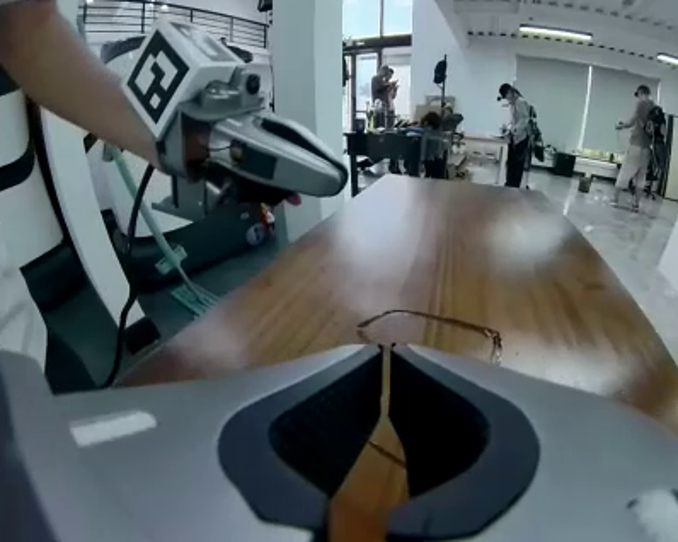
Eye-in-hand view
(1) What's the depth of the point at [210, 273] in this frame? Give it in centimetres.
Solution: 122.8 centimetres.
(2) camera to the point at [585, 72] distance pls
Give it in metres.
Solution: 2.619 metres.
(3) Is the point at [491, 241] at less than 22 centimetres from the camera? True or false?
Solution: False.
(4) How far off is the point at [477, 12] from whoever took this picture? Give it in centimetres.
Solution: 227.2 centimetres.
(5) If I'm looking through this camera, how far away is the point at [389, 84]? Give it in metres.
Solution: 3.908 metres.
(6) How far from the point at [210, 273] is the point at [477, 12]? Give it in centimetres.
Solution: 475.5 centimetres.
